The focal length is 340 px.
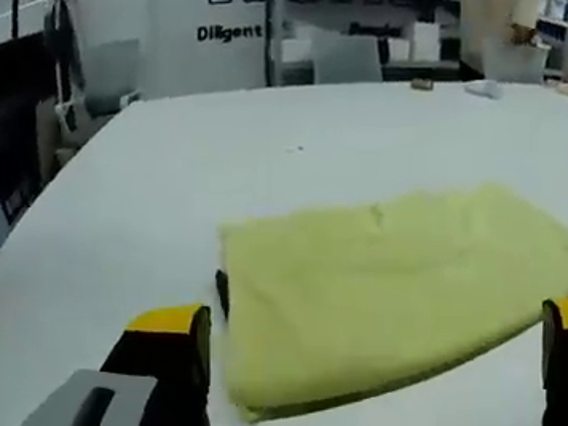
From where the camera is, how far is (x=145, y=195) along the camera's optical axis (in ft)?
1.54

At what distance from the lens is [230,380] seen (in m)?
0.20

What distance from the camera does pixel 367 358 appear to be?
0.733ft

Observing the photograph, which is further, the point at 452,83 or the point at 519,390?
the point at 452,83

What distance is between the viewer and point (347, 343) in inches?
9.27

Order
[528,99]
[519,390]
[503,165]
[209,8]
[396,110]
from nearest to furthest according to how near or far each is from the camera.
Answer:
1. [519,390]
2. [503,165]
3. [396,110]
4. [528,99]
5. [209,8]

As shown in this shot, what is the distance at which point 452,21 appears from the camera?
2523 millimetres

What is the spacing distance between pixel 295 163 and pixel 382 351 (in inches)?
14.23

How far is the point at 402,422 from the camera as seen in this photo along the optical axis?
17.8cm

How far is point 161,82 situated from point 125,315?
8.414 ft

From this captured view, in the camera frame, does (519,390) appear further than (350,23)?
No

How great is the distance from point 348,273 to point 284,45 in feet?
6.42

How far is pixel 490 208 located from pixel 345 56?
1783mm

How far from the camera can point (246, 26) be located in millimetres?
2371

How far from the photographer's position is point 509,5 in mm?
1107

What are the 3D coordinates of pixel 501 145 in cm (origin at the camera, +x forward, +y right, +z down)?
(55.5, 42.4, -12.4)

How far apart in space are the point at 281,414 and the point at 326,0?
284.9 cm

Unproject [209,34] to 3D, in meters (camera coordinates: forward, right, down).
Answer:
(2.351, -0.657, -1.332)

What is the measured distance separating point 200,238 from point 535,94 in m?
1.35

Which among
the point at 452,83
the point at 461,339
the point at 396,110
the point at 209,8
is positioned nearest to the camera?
the point at 461,339

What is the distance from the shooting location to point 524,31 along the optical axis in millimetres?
1110

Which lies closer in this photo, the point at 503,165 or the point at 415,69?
the point at 503,165

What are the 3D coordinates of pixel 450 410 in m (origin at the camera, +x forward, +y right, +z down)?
(0.176, 0.095, 0.136)
